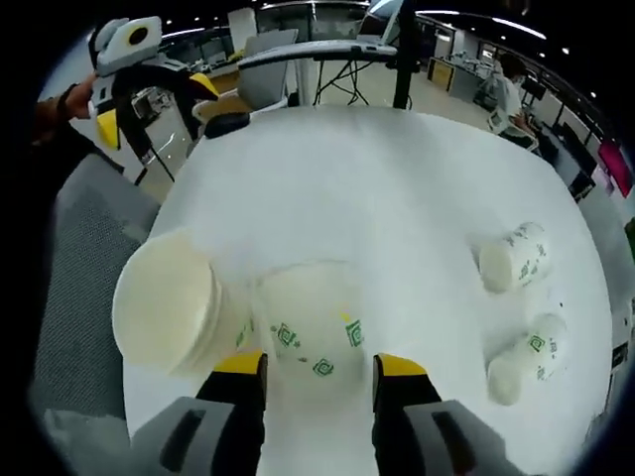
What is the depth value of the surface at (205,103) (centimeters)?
79.2 centimeters
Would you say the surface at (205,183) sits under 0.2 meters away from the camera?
no
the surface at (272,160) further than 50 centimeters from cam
no
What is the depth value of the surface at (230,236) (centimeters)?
21.2 centimeters
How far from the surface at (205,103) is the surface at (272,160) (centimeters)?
101.6 centimeters
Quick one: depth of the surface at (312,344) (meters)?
0.158 meters
